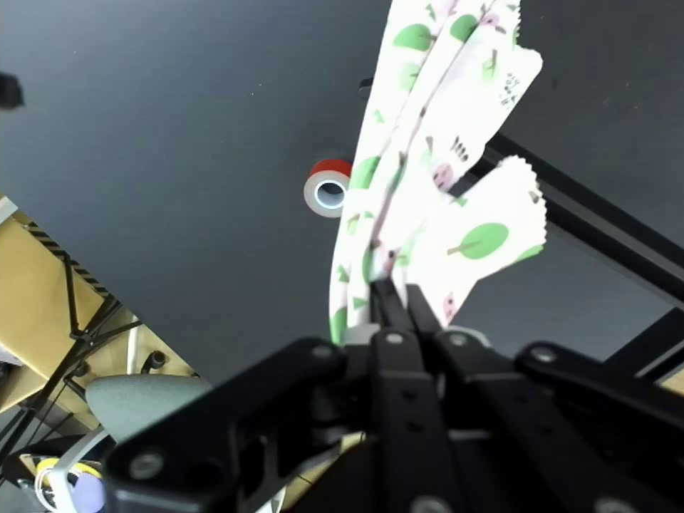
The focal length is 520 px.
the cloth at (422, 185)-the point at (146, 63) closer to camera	the cloth at (422, 185)
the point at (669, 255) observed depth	26.6 cm
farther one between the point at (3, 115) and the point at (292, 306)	the point at (292, 306)
